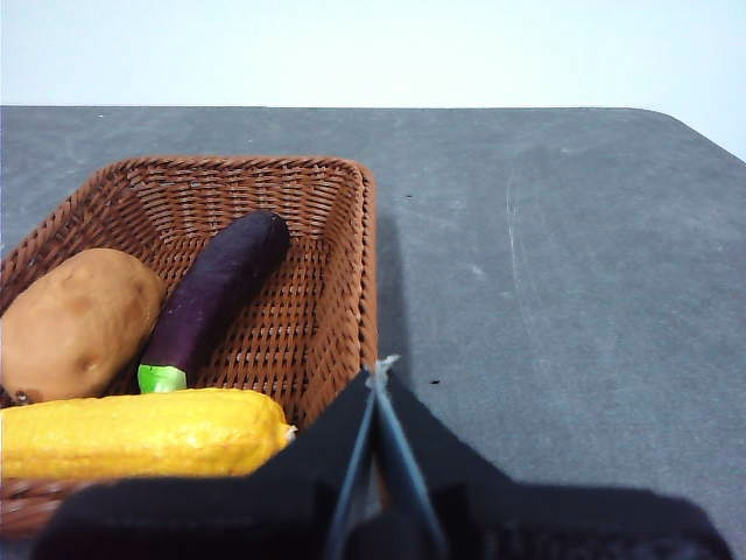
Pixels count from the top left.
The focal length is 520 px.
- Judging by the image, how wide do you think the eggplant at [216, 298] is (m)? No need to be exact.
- That'd be about 0.04 meters.
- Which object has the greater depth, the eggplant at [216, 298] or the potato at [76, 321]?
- The eggplant is deeper.
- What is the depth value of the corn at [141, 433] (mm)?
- Estimated at 200 millimeters.
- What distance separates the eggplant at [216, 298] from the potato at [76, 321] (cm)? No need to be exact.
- 7 centimeters
